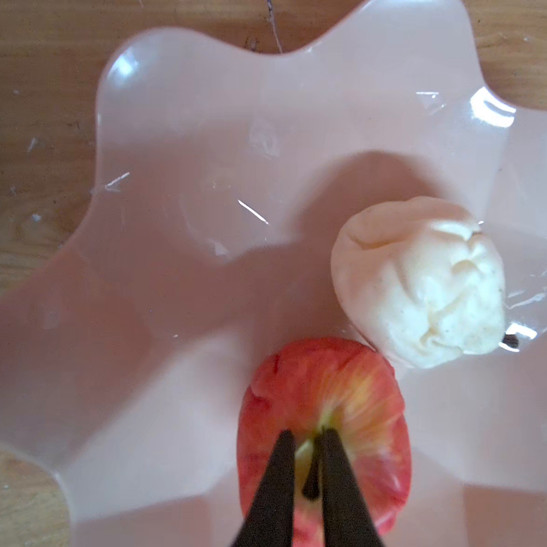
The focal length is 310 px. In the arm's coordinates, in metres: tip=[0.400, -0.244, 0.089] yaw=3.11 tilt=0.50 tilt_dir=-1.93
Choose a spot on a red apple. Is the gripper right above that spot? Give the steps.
Red apple: at (362, 385)
Going straight down, the gripper lands at: (302, 448)
Offset right in the image ~ 0.022 m
Offset up in the image ~ 0.014 m
Image right, in the arm's axes = (cos(yaw), sin(yaw)) = (cos(3.11), sin(3.11)) = (-1.000, 0.032)
Image up, in the arm's axes = (-sin(yaw), cos(yaw)) = (-0.032, -1.000)
Move = offset right * image right + offset up * image up = 0.022 * (-1.000, 0.032) + 0.014 * (-0.032, -1.000) = (-0.022, -0.013) m
New position = tip + move = (0.400, -0.244) + (-0.022, -0.013) = (0.378, -0.257) m
Length of the move = sqrt((-0.022)**2 + (-0.013)**2) = 0.026 m
Lined up (within 0.02 m)? 0.026 >= 0.02, so no
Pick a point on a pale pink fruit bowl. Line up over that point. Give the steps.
Pale pink fruit bowl: at (190, 144)
Going straight down, the gripper lands at: (302, 448)
Offset right in the image ~ -0.037 m
Offset up in the image ~ 0.093 m
Image right, in the arm's axes = (cos(yaw), sin(yaw)) = (cos(3.11), sin(3.11)) = (-1.000, 0.032)
Image up, in the arm's axes = (-sin(yaw), cos(yaw)) = (-0.032, -1.000)
Move = offset right * image right + offset up * image up = -0.037 * (-1.000, 0.032) + 0.093 * (-0.032, -1.000) = (0.034, -0.094) m
New position = tip + move = (0.400, -0.244) + (0.034, -0.094) = (0.434, -0.338) m
Length of the move = sqrt(0.034**2 + (-0.094)**2) = 0.100 m
Lined up to begin with (within 0.02 m)? 0.100 >= 0.02, so no
